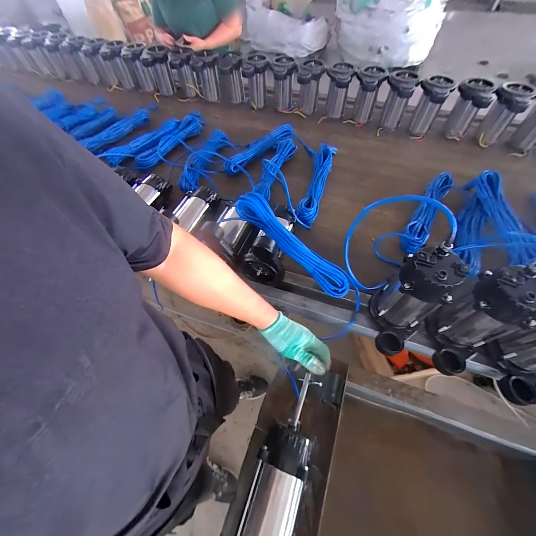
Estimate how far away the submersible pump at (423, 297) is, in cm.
52.4
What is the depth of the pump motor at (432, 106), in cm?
99.3
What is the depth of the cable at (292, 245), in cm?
65.3
